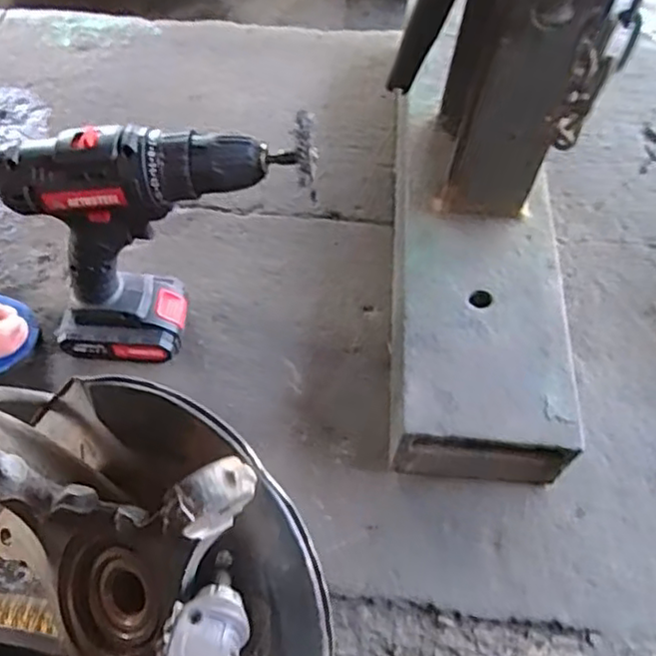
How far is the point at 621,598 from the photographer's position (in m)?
0.494

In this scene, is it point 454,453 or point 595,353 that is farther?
point 595,353

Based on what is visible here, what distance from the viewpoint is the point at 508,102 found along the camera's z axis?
55.0cm

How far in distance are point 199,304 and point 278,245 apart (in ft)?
0.345

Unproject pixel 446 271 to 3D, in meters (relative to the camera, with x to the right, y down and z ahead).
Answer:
(0.096, -0.045, 0.584)

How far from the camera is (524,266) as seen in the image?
59.3cm

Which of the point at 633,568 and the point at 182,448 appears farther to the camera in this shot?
the point at 633,568

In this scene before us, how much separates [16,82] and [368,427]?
2.035ft

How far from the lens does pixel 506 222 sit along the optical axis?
62.2 centimetres

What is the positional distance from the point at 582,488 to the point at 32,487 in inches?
16.09

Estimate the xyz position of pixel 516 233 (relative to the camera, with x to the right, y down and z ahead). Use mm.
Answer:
(159, -79, 617)

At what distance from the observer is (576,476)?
55.1cm

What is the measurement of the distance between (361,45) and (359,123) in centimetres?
13.9

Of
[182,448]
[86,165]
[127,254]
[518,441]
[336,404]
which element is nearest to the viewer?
[182,448]

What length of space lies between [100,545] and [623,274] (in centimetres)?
54.2

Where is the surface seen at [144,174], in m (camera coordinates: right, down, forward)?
(-0.119, -0.098, 0.436)

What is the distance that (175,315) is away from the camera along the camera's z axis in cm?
58.6

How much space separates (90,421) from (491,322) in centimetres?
31.9

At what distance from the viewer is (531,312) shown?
0.566m

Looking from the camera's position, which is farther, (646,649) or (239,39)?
(239,39)

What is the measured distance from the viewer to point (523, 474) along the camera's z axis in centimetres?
53.4

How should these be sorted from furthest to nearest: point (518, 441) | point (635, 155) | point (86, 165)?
point (635, 155) > point (518, 441) > point (86, 165)

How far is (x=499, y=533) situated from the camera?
1.691ft
